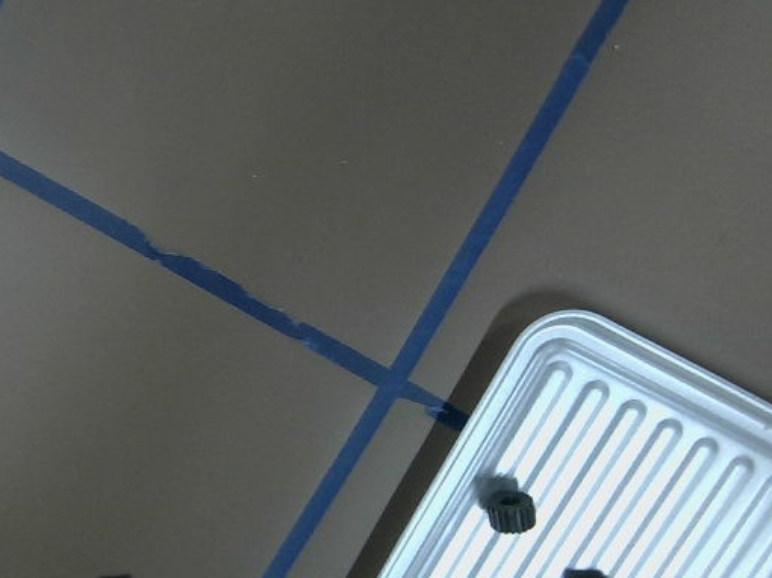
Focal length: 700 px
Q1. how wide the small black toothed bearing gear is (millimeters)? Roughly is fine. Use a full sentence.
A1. The true width of the small black toothed bearing gear is 21mm.

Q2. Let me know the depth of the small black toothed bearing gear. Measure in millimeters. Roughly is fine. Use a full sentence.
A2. The small black toothed bearing gear appears at a camera distance of 318mm.

